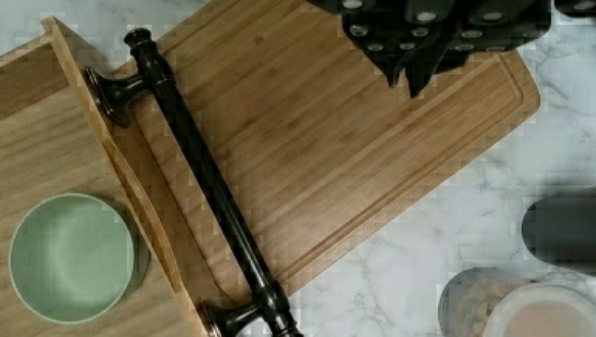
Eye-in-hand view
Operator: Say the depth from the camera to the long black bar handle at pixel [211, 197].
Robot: 16.5 inches
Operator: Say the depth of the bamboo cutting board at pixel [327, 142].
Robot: 19.5 inches
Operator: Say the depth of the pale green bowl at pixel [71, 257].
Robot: 18.6 inches
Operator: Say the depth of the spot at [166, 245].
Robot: 15.9 inches
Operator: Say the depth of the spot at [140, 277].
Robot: 17.7 inches
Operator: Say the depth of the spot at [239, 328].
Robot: 15.9 inches
